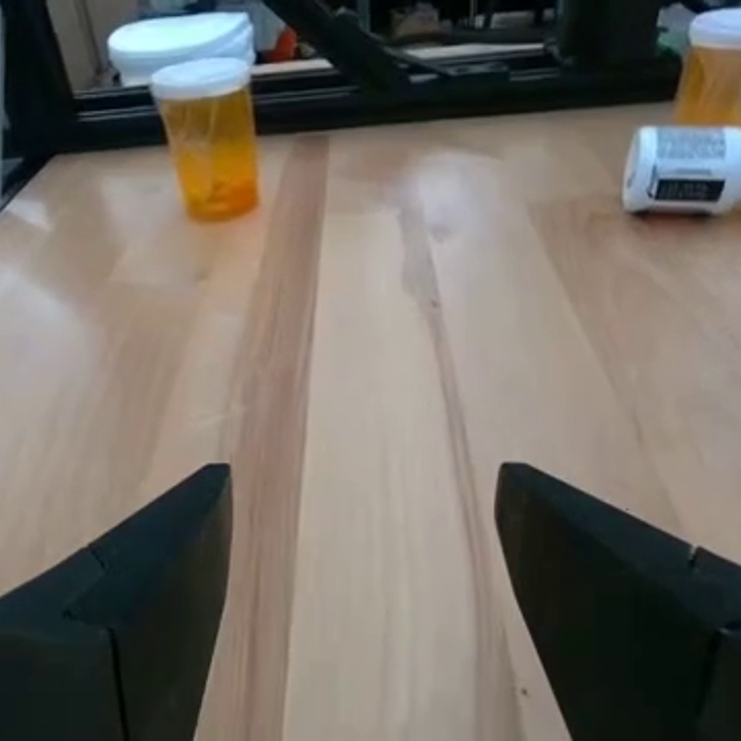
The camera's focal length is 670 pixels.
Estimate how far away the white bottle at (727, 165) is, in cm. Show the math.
Real span ≈ 3.2 cm
Opposite edges: (727, 210), (728, 128)
Span in pixels = √((728 - 727)² + (210 - 128)²) = 82 px
Distance from the camera = focal length × real span / span in pixels = 670 × 3.2 / 82 = 26.1 cm
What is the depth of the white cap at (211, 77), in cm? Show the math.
Real span ≈ 4.5 cm
Opposite edges: (150, 86), (250, 72)
Span in pixels = √((250 - 150)² + (86 - 72)²) = 101 px
Distance from the camera = focal length × real span / span in pixels = 670 × 4.5 / 101 = 29.9 cm
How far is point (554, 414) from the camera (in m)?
0.197
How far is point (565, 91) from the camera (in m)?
0.400
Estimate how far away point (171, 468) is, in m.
0.197
